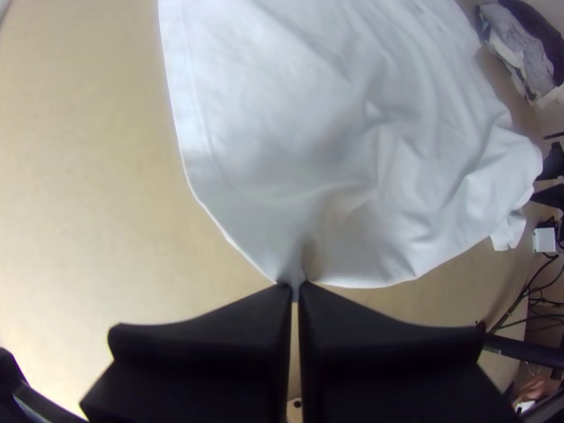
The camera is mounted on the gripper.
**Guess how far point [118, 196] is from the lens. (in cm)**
19.3

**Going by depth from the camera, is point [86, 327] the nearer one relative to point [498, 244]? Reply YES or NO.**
YES

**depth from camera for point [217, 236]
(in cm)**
21.6

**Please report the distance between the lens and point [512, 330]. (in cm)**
36.2

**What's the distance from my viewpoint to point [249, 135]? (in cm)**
22.5

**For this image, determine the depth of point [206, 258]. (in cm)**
21.1

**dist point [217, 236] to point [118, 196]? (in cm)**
9.1

